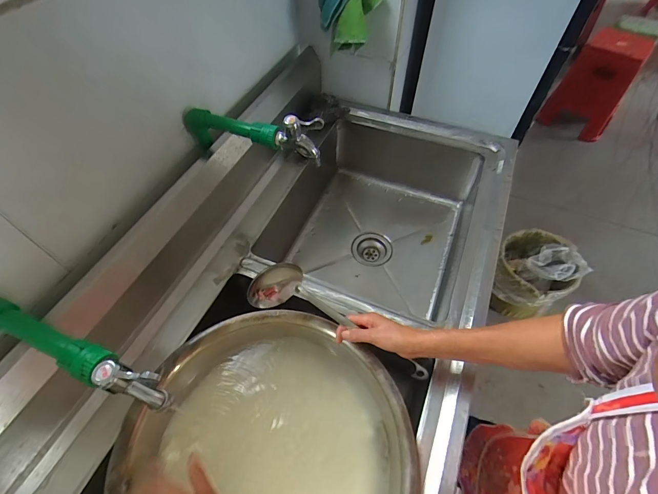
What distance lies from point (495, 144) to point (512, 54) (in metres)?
0.228

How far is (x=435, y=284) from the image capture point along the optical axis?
2.763 feet

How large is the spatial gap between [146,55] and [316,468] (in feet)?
3.130

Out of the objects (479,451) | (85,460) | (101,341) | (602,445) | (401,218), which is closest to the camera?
(602,445)

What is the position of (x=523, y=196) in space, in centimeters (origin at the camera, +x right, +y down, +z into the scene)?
(94.4, -24.8, 165.2)

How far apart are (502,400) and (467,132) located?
0.844m

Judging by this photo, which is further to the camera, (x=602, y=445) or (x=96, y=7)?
(x=96, y=7)

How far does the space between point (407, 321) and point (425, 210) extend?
48.0cm

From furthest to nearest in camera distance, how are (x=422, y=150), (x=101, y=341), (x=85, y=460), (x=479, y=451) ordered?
(x=422, y=150) > (x=479, y=451) > (x=101, y=341) > (x=85, y=460)

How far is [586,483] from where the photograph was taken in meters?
0.264

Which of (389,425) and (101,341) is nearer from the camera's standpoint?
(389,425)

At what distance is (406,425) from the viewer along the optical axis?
1.601 ft

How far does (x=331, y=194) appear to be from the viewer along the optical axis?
39.87 inches

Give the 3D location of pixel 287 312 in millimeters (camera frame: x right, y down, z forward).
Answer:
(-73, 115, 594)

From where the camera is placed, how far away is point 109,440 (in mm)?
499

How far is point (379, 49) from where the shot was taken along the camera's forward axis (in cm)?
75.1

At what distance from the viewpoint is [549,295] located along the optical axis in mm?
1140

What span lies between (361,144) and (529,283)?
74.0cm

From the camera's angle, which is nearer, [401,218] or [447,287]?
[447,287]

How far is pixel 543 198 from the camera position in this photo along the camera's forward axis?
1.650 metres

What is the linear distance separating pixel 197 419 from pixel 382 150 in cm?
76.6

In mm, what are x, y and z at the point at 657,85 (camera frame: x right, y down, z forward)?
(1473, -723, 1527)

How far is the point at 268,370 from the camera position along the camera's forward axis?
0.590m
